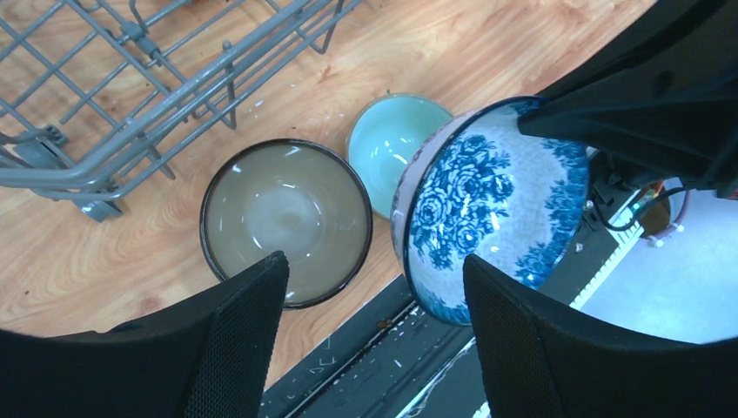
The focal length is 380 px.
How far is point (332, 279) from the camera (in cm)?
26.0
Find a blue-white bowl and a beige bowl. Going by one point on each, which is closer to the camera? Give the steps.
Blue-white bowl: at (490, 195), depth ≈ 22.8 cm
Beige bowl: at (285, 202), depth ≈ 29.3 cm
Depths: 22.8 < 29.3
Closer: blue-white bowl
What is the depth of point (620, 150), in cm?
16.9
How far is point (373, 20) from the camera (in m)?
0.403
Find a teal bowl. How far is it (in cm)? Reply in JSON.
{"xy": [400, 117], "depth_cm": 34.1}
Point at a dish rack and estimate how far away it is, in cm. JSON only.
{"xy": [90, 180], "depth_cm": 17.6}
